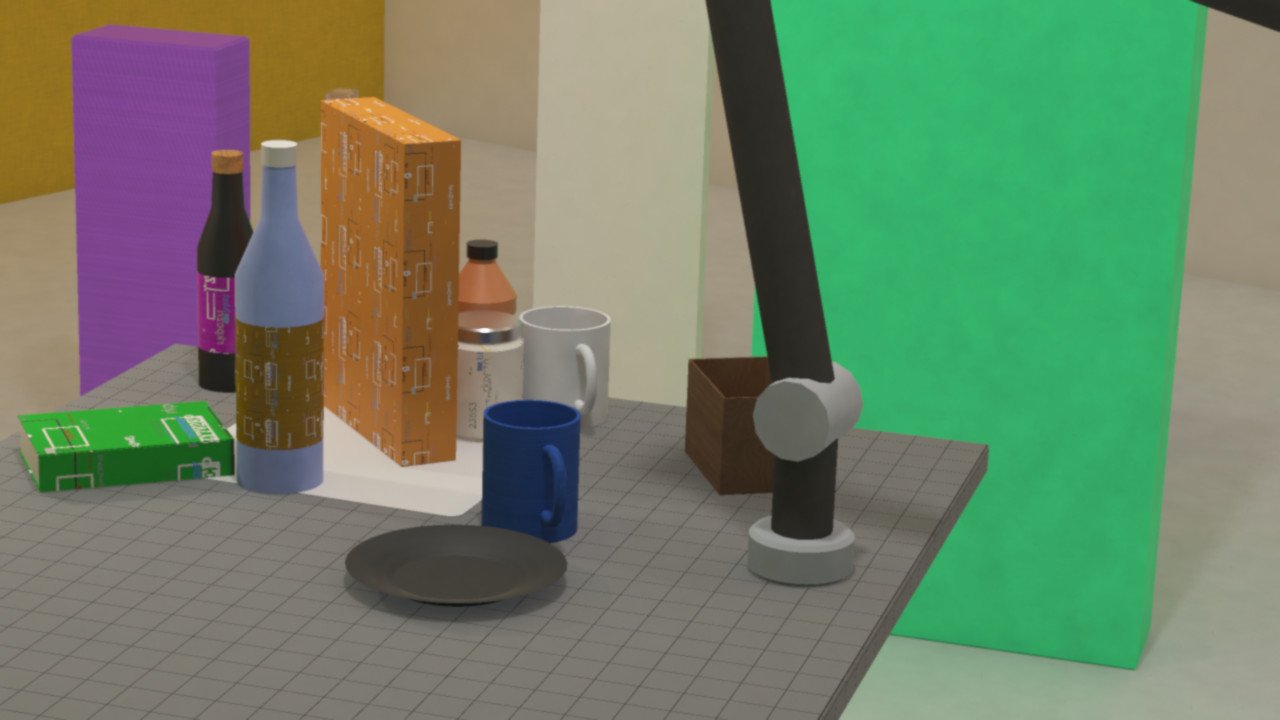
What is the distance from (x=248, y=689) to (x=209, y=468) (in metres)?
0.469

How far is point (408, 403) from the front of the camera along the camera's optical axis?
2411mm

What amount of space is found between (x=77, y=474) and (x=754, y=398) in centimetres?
59.0

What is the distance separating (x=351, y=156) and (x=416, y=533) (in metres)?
0.412

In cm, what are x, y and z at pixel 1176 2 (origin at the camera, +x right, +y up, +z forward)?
(66.5, 44.3, 335.3)

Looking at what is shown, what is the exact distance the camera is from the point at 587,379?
2.505 metres

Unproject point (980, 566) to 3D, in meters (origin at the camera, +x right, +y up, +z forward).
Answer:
(0.456, -0.276, 3.621)

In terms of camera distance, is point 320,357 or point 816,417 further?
point 320,357

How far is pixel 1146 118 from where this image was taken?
3.401m

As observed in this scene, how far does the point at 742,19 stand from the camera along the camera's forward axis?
6.875 ft

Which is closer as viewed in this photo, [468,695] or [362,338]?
[468,695]

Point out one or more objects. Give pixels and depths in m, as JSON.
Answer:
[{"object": "book", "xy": [125, 446], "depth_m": 2.349}]

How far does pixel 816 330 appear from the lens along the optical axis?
214.6 cm

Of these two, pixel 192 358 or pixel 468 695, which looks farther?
pixel 192 358

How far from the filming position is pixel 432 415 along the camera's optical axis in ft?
7.958

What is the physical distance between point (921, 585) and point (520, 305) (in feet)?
5.824

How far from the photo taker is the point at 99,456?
2.339 meters

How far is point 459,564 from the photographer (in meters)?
2.188
